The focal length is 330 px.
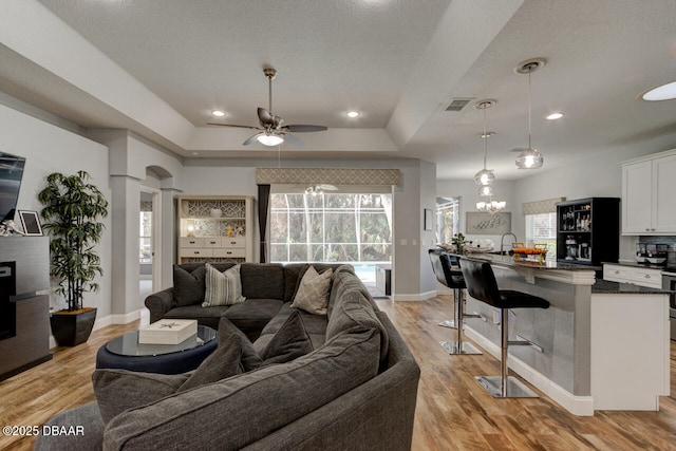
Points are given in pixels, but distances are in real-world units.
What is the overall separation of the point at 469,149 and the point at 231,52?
12.4 ft

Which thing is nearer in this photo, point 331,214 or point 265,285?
point 265,285

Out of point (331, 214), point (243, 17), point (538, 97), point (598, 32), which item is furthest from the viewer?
point (331, 214)

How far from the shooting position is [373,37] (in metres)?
2.95

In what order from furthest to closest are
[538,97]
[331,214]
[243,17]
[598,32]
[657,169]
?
[331,214]
[657,169]
[538,97]
[243,17]
[598,32]

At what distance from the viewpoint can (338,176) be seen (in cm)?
608

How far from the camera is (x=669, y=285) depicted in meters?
3.90

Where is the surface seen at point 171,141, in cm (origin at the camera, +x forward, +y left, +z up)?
(503, 250, 127)

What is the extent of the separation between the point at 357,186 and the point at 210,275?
10.9 feet

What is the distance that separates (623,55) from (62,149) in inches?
215

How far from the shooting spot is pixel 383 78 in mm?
3721

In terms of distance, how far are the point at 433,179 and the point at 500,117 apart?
2.46 m

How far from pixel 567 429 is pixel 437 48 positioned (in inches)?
121

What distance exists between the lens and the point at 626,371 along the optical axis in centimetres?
238

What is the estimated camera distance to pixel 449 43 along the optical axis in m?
2.80

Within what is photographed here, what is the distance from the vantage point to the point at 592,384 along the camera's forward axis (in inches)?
93.9

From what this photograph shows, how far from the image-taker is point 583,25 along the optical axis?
7.12 ft

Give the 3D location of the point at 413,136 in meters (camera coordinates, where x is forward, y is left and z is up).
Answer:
(4.68, -1.06, 1.24)

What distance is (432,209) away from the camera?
250 inches

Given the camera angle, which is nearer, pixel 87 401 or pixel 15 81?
pixel 87 401

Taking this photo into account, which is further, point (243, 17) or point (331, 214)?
point (331, 214)

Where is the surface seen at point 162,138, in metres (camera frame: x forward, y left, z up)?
(4.92, 2.59, 1.28)

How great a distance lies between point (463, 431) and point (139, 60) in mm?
4264
